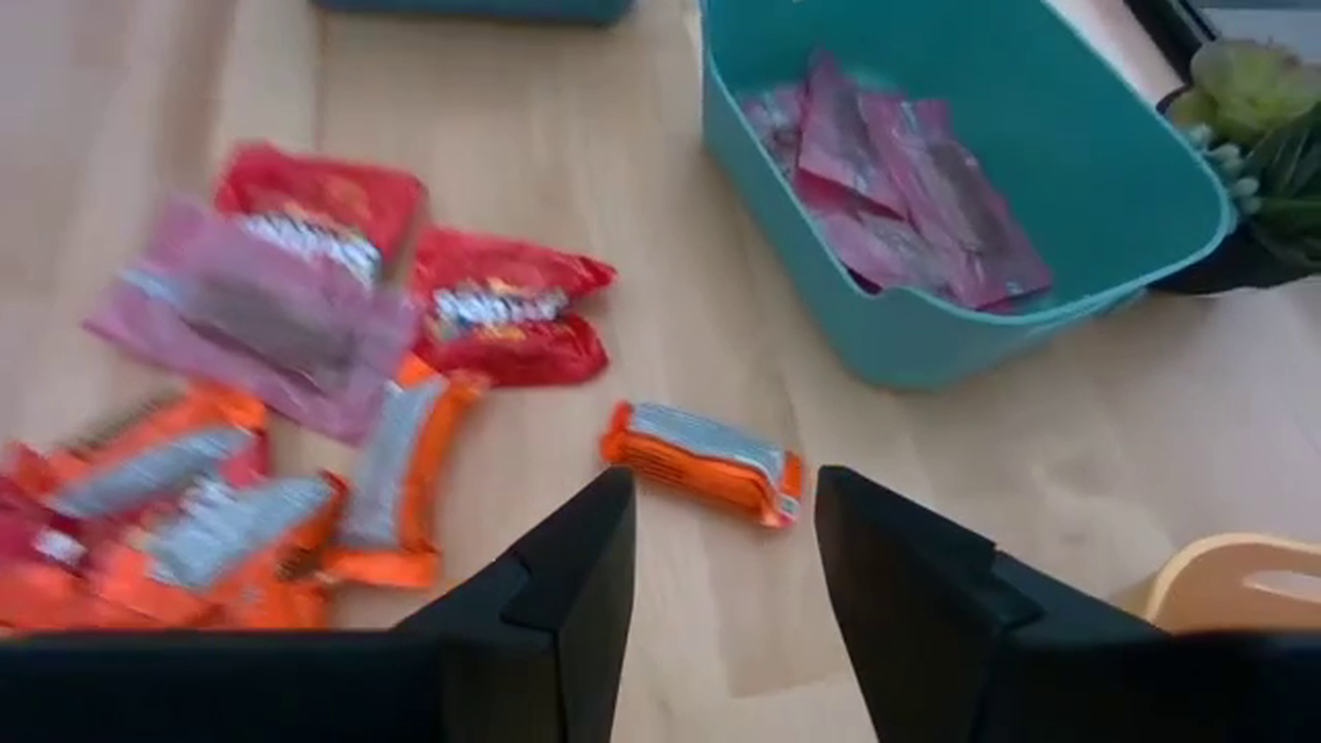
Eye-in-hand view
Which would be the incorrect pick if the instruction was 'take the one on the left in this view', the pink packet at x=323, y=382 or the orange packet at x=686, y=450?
the orange packet

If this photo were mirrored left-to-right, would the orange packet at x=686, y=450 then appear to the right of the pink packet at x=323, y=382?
no

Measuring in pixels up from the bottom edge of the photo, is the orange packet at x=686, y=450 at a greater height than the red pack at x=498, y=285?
no

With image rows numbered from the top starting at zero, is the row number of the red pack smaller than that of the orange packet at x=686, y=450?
yes

